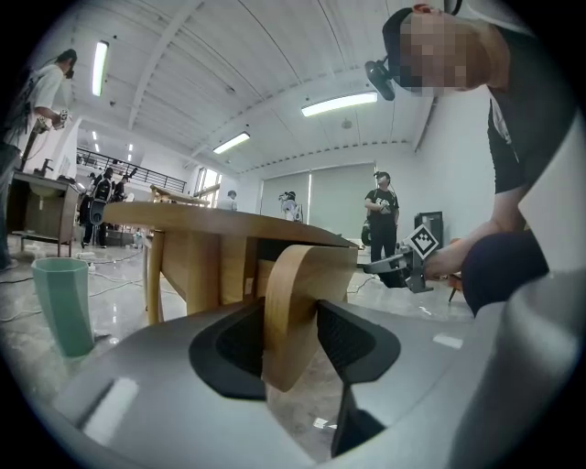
Looking through the camera, the point at (x=312, y=189) is about 377 cm away.
The distance between the lens and the point at (x=349, y=220) is 321 cm.
From the lens, the point at (x=275, y=145) is about 327 cm away.
